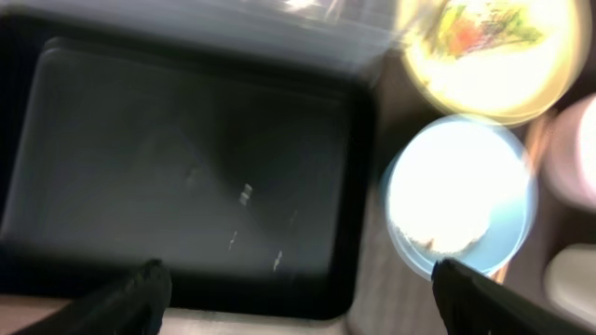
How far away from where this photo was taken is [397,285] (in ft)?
0.859

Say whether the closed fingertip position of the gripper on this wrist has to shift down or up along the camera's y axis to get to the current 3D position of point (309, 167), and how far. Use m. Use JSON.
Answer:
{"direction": "up", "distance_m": 0.035}

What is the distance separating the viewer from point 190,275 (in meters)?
0.233

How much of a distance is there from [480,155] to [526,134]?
77mm

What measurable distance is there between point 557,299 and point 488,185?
130 mm

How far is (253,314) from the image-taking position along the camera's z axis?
0.725ft

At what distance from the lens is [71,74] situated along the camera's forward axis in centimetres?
22.9

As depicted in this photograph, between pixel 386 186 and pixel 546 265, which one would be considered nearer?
pixel 386 186

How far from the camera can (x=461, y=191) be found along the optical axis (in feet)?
0.892

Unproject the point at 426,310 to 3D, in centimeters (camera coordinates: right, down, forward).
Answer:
(11.1, 12.6, 26.5)

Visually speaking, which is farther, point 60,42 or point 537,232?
point 537,232

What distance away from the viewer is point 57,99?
226 millimetres

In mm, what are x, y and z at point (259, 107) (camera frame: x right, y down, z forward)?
(-34, -50, 250)

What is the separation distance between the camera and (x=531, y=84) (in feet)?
0.944

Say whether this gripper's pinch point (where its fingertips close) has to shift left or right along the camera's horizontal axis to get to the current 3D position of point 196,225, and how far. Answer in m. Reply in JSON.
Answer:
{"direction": "left", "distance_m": 0.079}

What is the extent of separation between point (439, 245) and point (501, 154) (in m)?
0.092

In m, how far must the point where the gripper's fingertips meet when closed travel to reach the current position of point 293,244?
0.156

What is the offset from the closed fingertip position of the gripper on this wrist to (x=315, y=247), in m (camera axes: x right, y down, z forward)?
(0.014, 0.032, 0.157)

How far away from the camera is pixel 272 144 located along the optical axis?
25.0 cm

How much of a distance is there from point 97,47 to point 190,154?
10.5cm

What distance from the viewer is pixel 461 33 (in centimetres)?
28.4

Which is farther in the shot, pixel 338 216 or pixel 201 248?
pixel 338 216

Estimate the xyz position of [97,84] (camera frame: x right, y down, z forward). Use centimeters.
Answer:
(-15.7, -6.5, 23.1)

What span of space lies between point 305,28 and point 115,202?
18.7 centimetres

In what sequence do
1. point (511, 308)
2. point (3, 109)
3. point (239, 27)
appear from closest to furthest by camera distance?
point (511, 308) < point (239, 27) < point (3, 109)

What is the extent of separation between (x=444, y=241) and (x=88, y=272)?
0.948 ft

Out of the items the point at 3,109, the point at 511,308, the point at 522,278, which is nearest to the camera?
the point at 511,308
